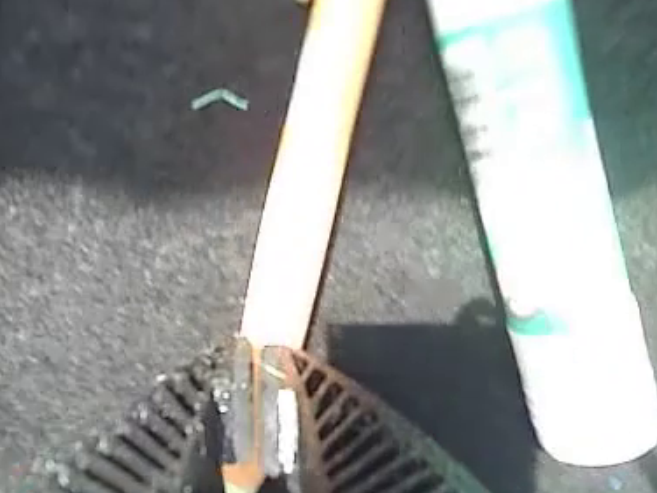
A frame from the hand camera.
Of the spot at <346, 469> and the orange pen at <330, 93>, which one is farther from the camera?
The orange pen at <330, 93>.
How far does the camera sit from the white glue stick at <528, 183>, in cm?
13.6cm.
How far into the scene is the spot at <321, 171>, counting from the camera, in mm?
139mm.
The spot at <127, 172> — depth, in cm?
14.7cm.
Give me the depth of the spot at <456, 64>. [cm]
13.6cm.
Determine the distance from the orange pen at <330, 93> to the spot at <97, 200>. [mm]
49mm.
